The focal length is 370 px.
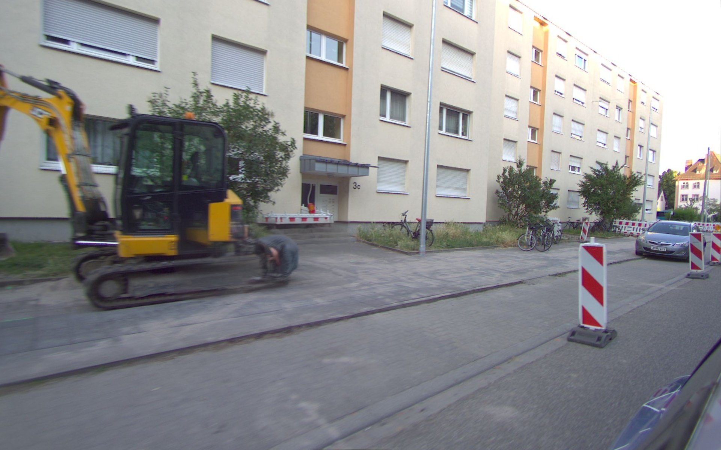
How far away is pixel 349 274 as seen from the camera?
25.6 ft

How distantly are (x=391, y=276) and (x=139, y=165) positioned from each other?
4967mm

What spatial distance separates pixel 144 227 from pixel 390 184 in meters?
11.2

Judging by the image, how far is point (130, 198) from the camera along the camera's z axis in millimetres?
5031

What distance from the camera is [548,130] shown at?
1080 inches

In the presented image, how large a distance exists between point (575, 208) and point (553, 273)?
25227 millimetres

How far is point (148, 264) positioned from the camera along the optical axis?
5.13 meters

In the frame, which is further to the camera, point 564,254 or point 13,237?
point 564,254

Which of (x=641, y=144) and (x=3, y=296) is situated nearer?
(x=3, y=296)

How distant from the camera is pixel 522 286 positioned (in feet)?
25.8

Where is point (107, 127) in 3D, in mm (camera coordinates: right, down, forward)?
(-3180, -1145, 4768)

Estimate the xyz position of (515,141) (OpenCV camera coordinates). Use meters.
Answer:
(10.85, -5.19, 25.27)

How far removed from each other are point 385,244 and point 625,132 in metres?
35.5

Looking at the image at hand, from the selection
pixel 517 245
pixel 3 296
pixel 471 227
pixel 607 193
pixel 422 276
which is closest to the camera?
pixel 3 296

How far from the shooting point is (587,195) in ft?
92.0

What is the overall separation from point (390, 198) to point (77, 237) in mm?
11334

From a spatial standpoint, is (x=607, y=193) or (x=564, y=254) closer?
(x=564, y=254)

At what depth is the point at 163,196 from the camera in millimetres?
5284

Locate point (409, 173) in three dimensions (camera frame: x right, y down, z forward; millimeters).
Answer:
(2314, -1946, 15874)

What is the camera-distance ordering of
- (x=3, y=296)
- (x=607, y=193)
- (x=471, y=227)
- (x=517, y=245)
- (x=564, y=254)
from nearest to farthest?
(x=3, y=296) < (x=564, y=254) < (x=517, y=245) < (x=471, y=227) < (x=607, y=193)

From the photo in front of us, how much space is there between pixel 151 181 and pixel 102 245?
1.23 m

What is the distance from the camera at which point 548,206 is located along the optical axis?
22.9m

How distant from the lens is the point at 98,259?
6.03 m
